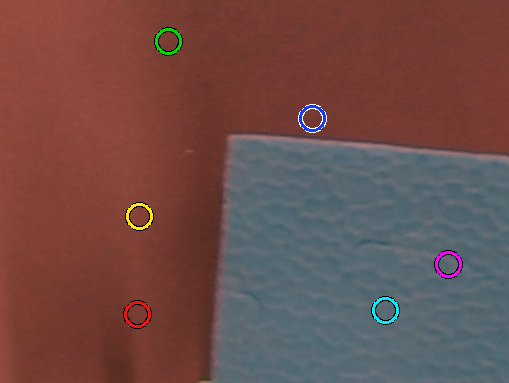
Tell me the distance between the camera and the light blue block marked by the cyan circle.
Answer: 5.2 inches.
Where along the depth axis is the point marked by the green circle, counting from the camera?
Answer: 7.9 inches.
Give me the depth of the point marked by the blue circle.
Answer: 7.7 inches.
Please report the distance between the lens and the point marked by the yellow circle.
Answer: 7.8 inches.
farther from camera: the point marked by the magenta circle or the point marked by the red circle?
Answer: The point marked by the red circle.
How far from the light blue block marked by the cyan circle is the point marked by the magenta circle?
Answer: 0.6 inches.
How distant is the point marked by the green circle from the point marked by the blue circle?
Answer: 1.7 inches.
